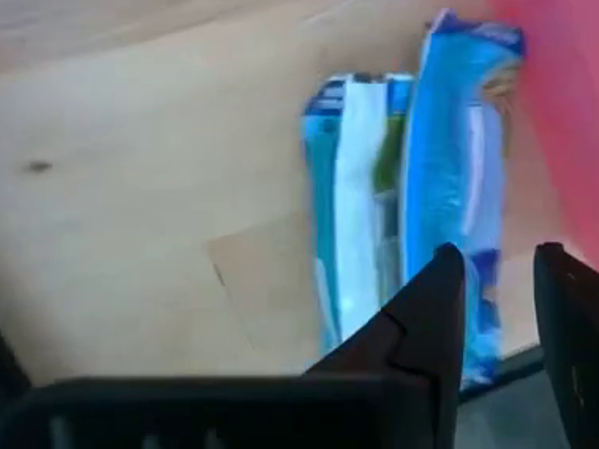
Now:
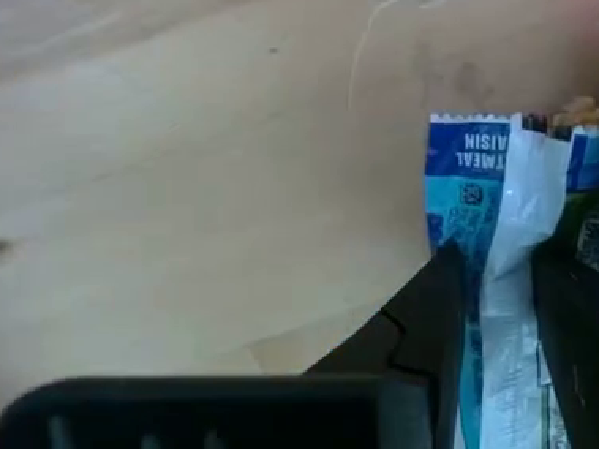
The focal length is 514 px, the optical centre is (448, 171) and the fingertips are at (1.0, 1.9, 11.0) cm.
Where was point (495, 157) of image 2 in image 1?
[342, 101]
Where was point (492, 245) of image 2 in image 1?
[338, 157]
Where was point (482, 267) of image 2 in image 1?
[334, 172]
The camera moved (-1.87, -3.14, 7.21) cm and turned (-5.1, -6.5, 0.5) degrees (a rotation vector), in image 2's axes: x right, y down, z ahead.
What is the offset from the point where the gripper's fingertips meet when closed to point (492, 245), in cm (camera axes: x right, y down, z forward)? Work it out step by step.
Same point in image 1: (338, 157)
Lens distortion: small
Corrected for the turn = (338, 157) rotated by (5.1, 6.5, -0.5) degrees = (397, 112)
Parallax in y = 112 - 245 = -133 px
Pixels from centre = 112 - 171 = -59 px
Depth = (focal length * move down - pixels from centre * move ahead) / parallax = (514 * (-3.14) - (-59) * 7.21) / (-133) = (-1613.96 - (-425.39)) / (-133) = -1188.57 / (-133) = 8.9 cm
Right of the camera = (x - centre x) * depth / focal length = (492 - 448) * 8.9 / 514 = 0.8 cm
Down from the camera = (y - centre y) * depth / focal length = (245 - 171) * 8.9 / 514 = 1.3 cm
From the fingertips = (right, down, depth) - fingertips = (0.8, 1.3, 8.9) - (1.0, 1.9, 11.0) = (-0.2, -0.6, -2.1) cm
Between the fingers? maybe
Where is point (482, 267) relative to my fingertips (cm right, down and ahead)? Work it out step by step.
Same point in image 1: (334, 172)
Lens distortion: small
Corrected for the turn = (334, 172) rotated by (5.1, 6.5, -0.5) degrees = (393, 127)
Parallax in y = 127 - 267 = -140 px
Pixels from centre = 127 - 171 = -44 px
Depth = (focal length * move down - pixels from centre * move ahead) / parallax = (514 * (-3.14) - (-44) * 7.21) / (-140) = (-1613.96 - (-317.24)) / (-140) = -1296.72 / (-140) = 9.3 cm
Right of the camera = (x - centre x) * depth / focal length = (482 - 448) * 9.3 / 514 = 0.6 cm
Down from the camera = (y - centre y) * depth / focal length = (267 - 171) * 9.3 / 514 = 1.7 cm
From the fingertips = (right, down, depth) - fingertips = (0.6, 1.7, 9.3) - (1.0, 1.9, 11.0) = (-0.4, -0.2, -1.7) cm
Between the fingers? yes
